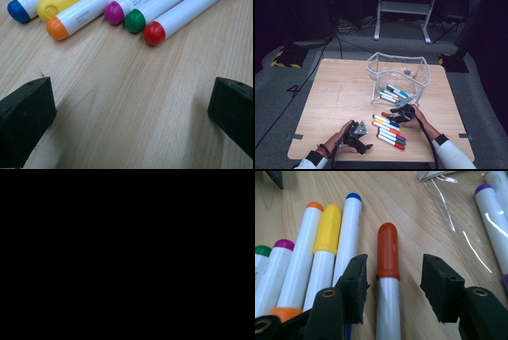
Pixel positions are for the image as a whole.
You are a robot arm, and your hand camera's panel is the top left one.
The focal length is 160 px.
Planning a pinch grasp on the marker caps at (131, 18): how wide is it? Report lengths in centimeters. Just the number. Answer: 1.4
